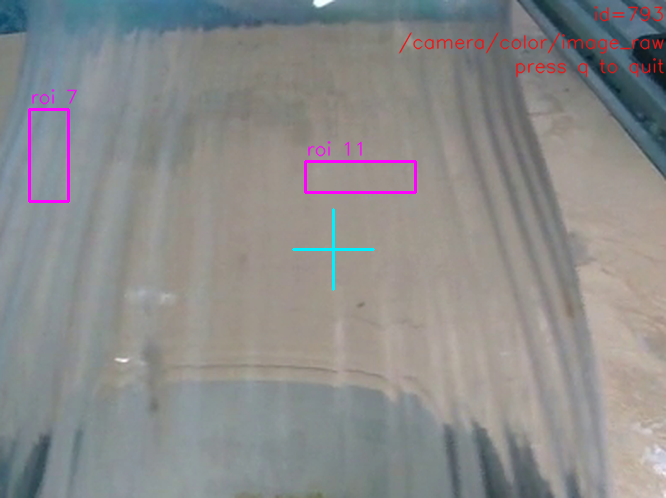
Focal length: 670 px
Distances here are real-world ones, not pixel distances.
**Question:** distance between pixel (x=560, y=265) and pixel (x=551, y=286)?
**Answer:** 0.014m.

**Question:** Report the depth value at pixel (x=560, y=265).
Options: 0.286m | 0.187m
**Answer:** 0.286m

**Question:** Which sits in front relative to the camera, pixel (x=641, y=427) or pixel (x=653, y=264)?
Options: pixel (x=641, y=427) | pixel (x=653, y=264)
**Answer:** pixel (x=641, y=427)

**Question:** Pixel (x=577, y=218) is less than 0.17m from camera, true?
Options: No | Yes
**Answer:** No

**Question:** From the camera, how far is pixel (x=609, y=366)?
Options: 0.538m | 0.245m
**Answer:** 0.245m

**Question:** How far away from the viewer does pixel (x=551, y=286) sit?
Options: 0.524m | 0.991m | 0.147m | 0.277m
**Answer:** 0.277m

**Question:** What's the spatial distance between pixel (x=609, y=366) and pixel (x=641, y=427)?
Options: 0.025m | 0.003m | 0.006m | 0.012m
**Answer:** 0.025m

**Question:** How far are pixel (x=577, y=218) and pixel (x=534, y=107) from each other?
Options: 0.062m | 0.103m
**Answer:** 0.103m

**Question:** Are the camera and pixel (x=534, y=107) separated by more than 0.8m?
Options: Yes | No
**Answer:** No

